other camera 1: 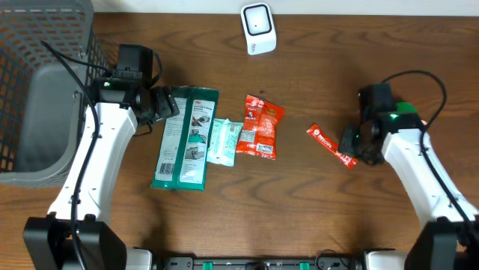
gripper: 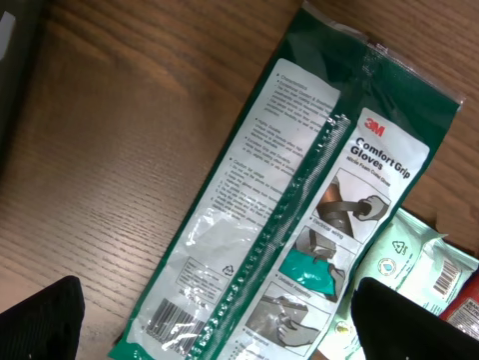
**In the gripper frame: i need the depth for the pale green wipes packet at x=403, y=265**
Around 243 millimeters.

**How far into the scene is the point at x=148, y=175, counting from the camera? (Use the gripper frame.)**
Around 237 millimeters.

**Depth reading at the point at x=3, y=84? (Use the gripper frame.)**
Around 195 millimeters.

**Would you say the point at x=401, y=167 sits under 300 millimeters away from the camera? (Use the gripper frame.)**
Yes.

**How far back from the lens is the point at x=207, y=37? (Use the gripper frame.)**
Around 230 millimeters.

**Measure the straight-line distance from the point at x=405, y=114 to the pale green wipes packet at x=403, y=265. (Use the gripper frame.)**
Around 109 millimeters.

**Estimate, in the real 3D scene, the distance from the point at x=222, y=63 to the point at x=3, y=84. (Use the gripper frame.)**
Around 146 millimeters.

